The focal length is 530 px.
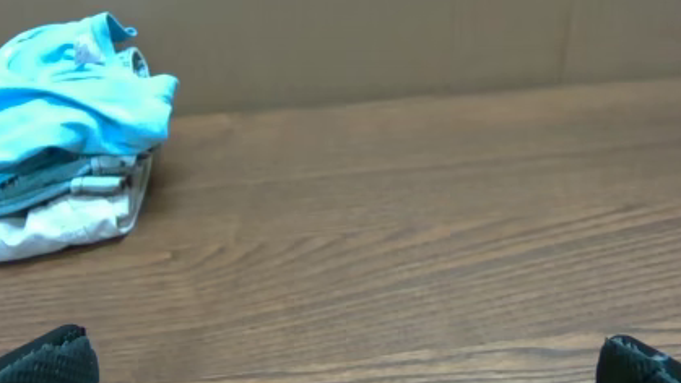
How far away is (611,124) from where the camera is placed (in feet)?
1.781

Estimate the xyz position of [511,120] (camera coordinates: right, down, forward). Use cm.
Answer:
(18.4, -7.6, 56.2)

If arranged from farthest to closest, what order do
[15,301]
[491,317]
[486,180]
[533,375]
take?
[486,180] > [15,301] > [491,317] > [533,375]

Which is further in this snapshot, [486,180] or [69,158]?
[486,180]

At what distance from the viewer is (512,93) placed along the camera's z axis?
0.626 meters

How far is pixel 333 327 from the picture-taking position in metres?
0.330

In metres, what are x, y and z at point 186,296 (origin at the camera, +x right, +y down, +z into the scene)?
(-0.103, 0.070, 0.359)

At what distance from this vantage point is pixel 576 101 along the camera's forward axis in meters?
0.599

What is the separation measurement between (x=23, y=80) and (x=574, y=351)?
426mm

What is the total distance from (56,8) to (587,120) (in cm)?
57.7

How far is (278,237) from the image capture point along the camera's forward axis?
40.9 centimetres

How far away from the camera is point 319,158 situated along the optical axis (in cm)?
51.2

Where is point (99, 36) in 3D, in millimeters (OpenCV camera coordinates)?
(-212, -137, 462)

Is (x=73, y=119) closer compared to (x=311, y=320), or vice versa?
(x=311, y=320)

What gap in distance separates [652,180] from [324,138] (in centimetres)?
30.7

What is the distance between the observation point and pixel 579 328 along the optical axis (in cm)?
31.8

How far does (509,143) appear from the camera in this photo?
0.520 m

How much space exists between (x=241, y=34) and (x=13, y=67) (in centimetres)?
23.3

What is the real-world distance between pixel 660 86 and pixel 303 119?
433 mm

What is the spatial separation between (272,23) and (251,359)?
1.283ft

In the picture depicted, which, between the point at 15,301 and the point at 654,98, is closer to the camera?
the point at 15,301

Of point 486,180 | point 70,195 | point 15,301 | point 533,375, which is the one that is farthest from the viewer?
point 486,180

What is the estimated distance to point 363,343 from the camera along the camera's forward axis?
31.8cm
